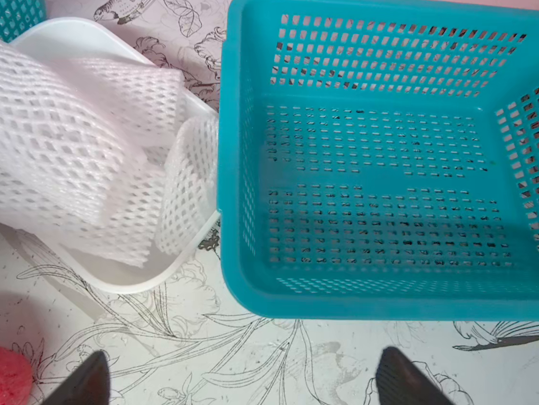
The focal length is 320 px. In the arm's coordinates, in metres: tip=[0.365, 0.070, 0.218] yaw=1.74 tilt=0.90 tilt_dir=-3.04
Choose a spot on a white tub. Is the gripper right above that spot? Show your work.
White tub: pixel (90, 31)
Going straight down, the gripper lands at: (225, 353)
Gap right in the image ≈ -0.141 m
Gap up in the image ≈ 0.263 m
Image right, in the arm's axes = (cos(yaw), sin(yaw)) = (cos(1.74), sin(1.74)) = (-0.168, 0.986)
Image up, in the arm's axes = (-sin(yaw), cos(yaw)) = (-0.986, -0.168)
Move = gap right × image right + gap up × image up = -0.141 × (-0.168, 0.986) + 0.263 × (-0.986, -0.168) = (-0.236, -0.183) m
Goal = tip + move = (0.365, 0.070) + (-0.236, -0.183) = (0.129, -0.113) m
Distance to move = √((-0.236)² + (-0.183)²) = 0.299 m
Lined up (within 0.02 m)? 0.299 ≥ 0.02, so no
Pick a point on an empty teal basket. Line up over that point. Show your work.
Empty teal basket: pixel (439, 302)
Going straight down, the gripper lands at: (225, 353)
Gap right in the image ≈ 0.132 m
Gap up in the image ≈ 0.030 m
Image right, in the arm's axes = (cos(yaw), sin(yaw)) = (cos(1.74), sin(1.74)) = (-0.168, 0.986)
Image up, in the arm's axes = (-sin(yaw), cos(yaw)) = (-0.986, -0.168)
Move = gap right × image right + gap up × image up = 0.132 × (-0.168, 0.986) + 0.030 × (-0.986, -0.168) = (-0.052, 0.125) m
Goal = tip + move = (0.365, 0.070) + (-0.052, 0.125) = (0.313, 0.195) m
Distance to move = √((-0.052)² + 0.125²) = 0.135 m
Already lined up (within 0.02 m)? 0.135 ≥ 0.02, so no
